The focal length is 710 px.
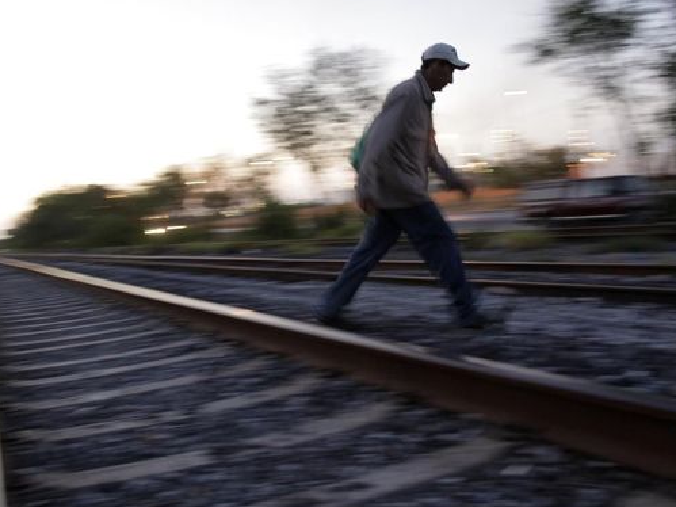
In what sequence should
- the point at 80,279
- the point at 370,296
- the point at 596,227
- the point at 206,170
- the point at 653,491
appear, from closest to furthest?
the point at 653,491, the point at 370,296, the point at 80,279, the point at 596,227, the point at 206,170

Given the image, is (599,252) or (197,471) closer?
(197,471)

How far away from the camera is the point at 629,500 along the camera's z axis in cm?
206

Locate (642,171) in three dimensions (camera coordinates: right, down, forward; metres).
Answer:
(6.51, -1.76, 15.44)

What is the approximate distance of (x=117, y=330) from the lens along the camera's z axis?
629 cm

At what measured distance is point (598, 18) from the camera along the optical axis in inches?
552

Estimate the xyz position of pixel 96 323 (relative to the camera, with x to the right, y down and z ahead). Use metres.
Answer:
(-2.40, 0.69, 6.95)

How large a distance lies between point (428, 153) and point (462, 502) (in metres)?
2.85

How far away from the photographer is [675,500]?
79.8 inches

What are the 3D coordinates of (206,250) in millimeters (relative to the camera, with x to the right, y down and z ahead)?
(-5311, -138, 28383)

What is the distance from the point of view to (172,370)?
4.35 meters

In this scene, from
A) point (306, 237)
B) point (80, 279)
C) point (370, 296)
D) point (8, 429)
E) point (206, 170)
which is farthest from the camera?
point (206, 170)

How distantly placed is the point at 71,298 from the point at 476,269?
18.9ft

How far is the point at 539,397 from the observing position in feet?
8.62

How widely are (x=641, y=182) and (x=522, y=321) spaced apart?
12.2 m

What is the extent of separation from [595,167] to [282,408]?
17025 mm

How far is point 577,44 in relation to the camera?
14.3 metres

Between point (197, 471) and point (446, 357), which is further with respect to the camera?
point (446, 357)

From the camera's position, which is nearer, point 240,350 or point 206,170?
point 240,350

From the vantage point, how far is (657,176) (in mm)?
15238

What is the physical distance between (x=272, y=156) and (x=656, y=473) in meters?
31.6

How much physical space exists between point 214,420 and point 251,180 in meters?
50.5

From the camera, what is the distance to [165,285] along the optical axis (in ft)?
37.7
